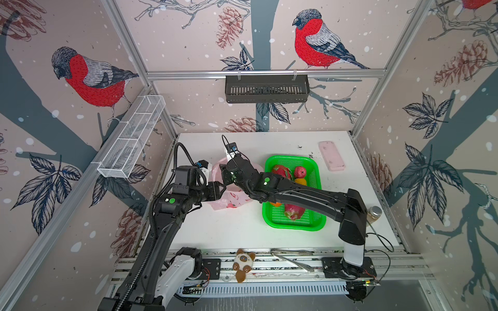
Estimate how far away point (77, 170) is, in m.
0.612
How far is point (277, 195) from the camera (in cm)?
52.4
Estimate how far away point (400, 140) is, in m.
0.870
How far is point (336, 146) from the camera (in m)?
1.177
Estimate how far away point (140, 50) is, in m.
0.891
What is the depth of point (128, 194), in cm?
84.4
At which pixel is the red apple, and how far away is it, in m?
(300, 171), 0.972 m
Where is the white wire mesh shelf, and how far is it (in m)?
(135, 130), 0.827 m
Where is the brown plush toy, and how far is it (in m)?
(243, 262), 0.736 m
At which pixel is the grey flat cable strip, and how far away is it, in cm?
(275, 251), 79.9 cm
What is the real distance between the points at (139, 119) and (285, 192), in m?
0.768
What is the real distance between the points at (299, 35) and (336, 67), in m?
0.257
